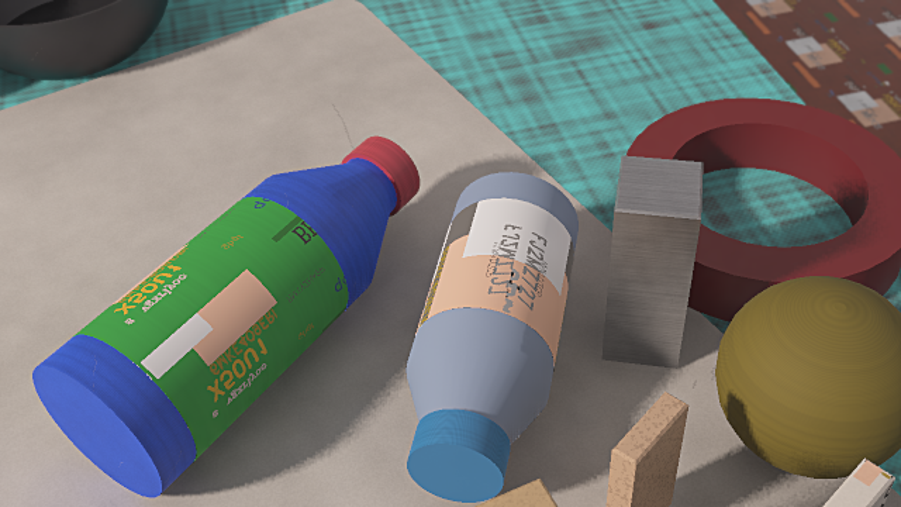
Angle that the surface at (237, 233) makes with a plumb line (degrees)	88
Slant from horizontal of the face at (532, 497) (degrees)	0
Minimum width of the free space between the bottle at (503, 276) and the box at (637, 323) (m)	0.014
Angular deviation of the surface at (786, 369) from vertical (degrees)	41
